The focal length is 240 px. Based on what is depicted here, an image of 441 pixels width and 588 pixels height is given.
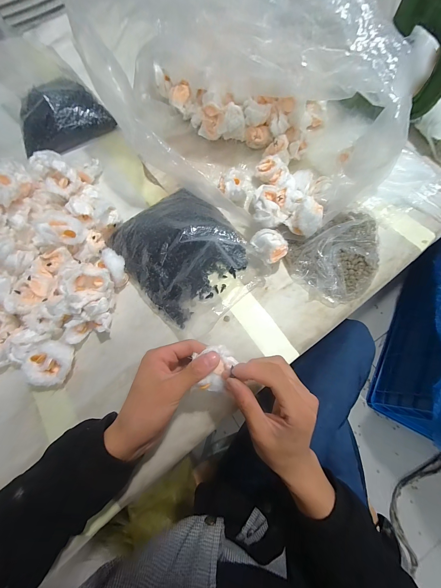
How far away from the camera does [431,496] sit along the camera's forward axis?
847 millimetres

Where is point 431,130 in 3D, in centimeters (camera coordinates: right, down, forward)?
(39.9, -30.7, 45.6)

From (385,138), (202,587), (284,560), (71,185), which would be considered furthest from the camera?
(71,185)

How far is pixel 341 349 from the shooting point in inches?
16.88

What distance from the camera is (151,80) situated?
49.2 centimetres

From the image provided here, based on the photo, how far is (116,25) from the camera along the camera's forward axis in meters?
0.383

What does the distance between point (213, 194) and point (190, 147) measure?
0.604 ft

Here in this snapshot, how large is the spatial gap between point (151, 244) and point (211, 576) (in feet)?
1.361

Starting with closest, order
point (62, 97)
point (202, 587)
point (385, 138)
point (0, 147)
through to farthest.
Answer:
point (202, 587) < point (385, 138) < point (62, 97) < point (0, 147)

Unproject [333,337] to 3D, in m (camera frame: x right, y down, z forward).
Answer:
(0.207, 0.079, 0.443)

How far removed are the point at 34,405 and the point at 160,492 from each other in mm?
680

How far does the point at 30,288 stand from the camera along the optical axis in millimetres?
365

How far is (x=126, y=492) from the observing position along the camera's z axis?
305mm

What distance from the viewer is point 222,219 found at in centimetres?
40.7

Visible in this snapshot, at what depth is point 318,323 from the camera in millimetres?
371

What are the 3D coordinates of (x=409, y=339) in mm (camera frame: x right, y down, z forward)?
(698, 168, 895)

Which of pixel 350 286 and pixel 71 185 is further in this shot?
pixel 71 185

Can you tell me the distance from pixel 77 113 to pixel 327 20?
46.0 cm

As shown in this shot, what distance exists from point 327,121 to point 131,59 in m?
0.399

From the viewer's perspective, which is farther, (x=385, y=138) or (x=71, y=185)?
(x=71, y=185)

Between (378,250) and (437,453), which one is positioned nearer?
(378,250)

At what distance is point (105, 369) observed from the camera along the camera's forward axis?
36.5 centimetres

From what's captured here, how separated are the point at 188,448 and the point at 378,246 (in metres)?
0.423
